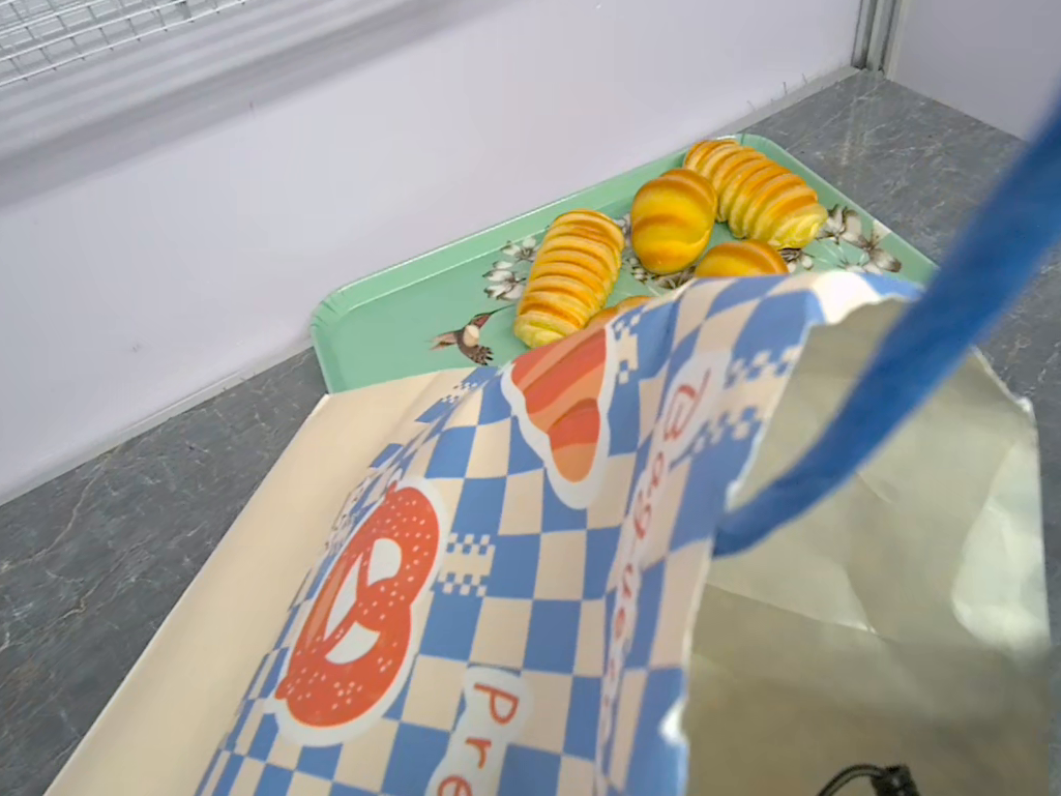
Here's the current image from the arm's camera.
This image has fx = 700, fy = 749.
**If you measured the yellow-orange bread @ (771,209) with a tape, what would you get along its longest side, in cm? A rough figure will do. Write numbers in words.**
thirteen centimetres

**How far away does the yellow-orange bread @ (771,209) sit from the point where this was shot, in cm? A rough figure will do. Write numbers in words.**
fifty-six centimetres

